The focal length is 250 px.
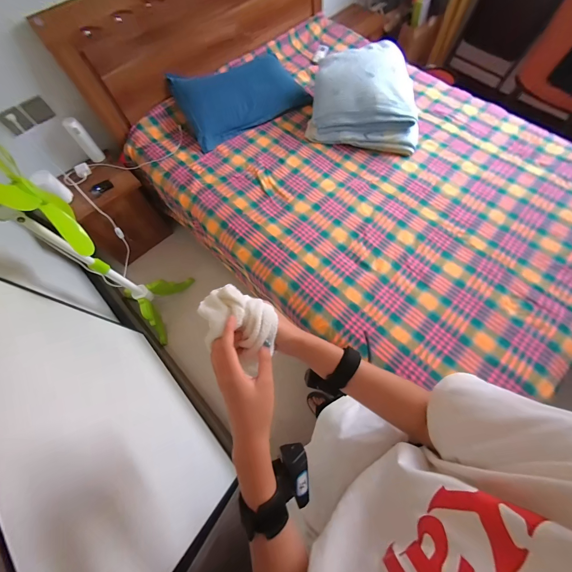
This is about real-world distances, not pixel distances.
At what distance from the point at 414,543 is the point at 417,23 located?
254.9 cm

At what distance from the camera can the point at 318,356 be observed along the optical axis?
0.365m

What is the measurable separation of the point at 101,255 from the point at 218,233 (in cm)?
77.0

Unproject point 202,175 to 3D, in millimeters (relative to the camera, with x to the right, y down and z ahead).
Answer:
(-396, -524, 1205)

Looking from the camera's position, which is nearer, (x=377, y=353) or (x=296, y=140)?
(x=377, y=353)

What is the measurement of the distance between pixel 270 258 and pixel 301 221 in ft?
0.708

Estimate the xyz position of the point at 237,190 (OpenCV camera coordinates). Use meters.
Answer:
(-0.222, -0.441, 1.165)

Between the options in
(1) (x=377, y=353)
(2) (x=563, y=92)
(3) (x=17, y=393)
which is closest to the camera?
(3) (x=17, y=393)

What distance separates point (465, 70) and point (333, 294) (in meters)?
2.233

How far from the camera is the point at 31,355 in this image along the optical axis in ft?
1.811

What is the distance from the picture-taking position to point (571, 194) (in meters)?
1.024

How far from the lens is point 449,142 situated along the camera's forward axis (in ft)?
3.984

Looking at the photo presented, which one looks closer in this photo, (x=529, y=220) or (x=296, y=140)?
(x=529, y=220)

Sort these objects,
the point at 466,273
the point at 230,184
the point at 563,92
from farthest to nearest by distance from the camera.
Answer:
the point at 563,92 → the point at 230,184 → the point at 466,273

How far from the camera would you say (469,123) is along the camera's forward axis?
125.4 centimetres

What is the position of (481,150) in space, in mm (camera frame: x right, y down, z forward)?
(889, -618, 1151)

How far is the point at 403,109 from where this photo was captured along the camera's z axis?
114.7 centimetres

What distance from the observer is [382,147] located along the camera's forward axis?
121.4cm

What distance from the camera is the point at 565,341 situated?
0.832 metres

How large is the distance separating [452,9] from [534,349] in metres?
2.310

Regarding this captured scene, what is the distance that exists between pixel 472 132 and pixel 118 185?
5.711 feet

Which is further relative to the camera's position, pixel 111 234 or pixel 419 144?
pixel 111 234

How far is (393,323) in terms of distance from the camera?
89.0 centimetres
